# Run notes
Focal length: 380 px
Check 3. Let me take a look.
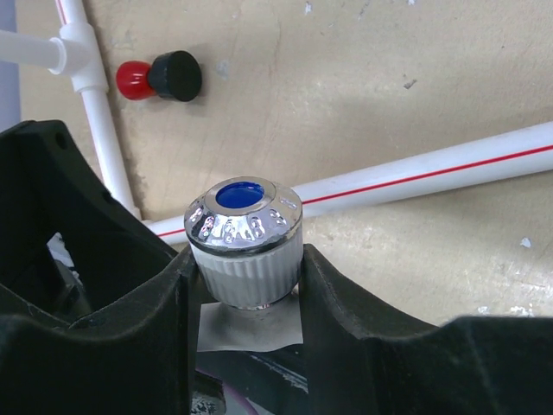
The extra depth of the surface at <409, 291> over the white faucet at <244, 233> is 16 cm.
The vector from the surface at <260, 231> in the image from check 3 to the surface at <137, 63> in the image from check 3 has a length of 29 cm.
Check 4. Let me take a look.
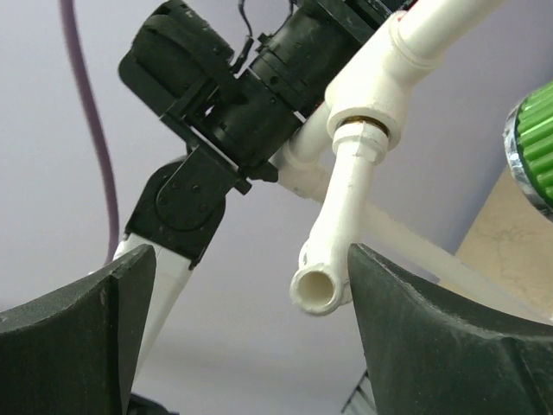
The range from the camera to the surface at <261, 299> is 63 cm.
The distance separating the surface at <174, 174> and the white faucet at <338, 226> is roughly 13 cm.
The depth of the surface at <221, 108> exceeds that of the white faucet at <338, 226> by 9 cm.
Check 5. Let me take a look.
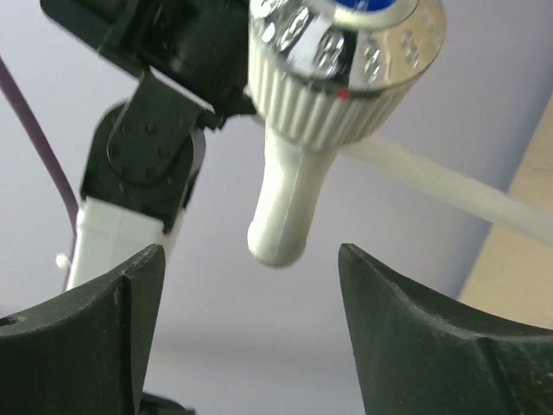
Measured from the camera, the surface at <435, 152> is 58 cm away.
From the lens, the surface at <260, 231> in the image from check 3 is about 11 cm away.
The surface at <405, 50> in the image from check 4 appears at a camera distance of 19 cm.
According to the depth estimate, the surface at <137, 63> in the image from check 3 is 33 cm from the camera.
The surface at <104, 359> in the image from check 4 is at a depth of 10 cm.
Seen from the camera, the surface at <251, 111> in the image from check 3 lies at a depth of 31 cm.
